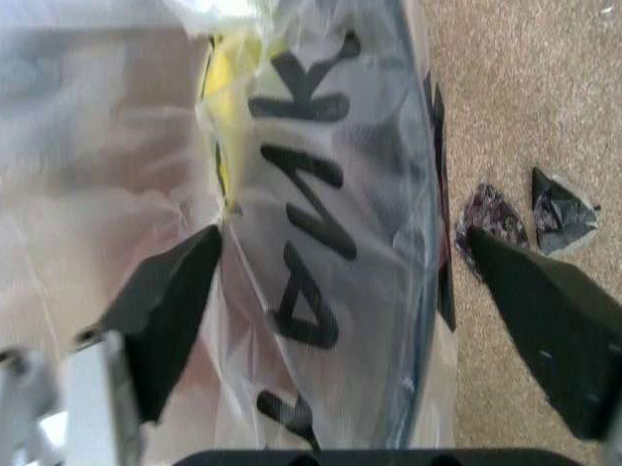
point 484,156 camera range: 31 centimetres
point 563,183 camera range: 29 centimetres
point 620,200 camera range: 28 centimetres
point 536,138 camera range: 30 centimetres
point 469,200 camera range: 31 centimetres
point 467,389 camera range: 32 centimetres
